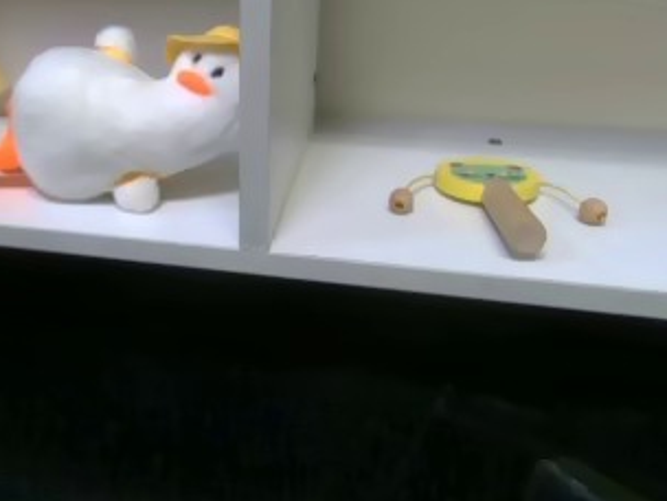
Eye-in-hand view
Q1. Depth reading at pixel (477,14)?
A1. 37.9 centimeters

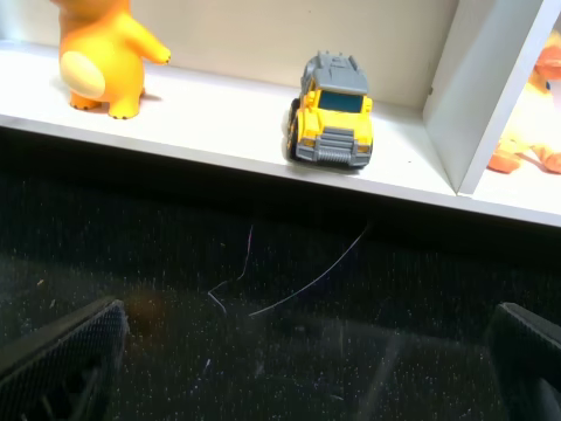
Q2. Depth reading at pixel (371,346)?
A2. 27.3 centimeters

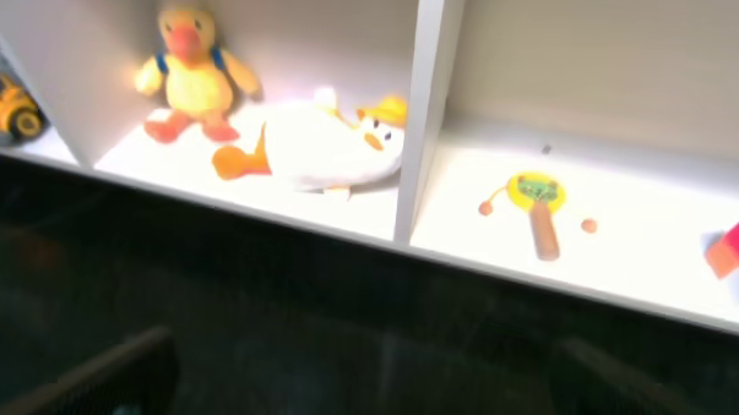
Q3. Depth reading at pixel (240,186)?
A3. 32.7 centimeters

